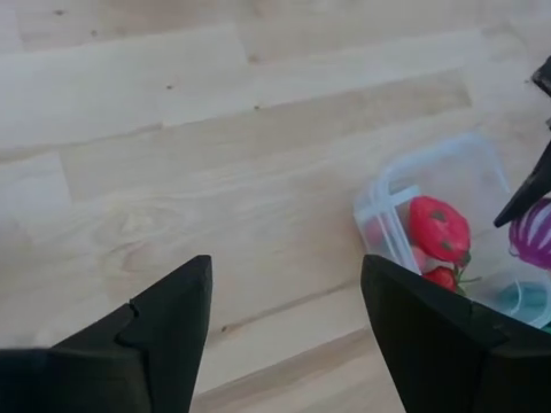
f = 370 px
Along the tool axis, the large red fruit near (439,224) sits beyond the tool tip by 222 mm.
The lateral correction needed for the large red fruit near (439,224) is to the right.
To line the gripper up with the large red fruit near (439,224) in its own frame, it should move 158 mm to the right and 74 mm down.
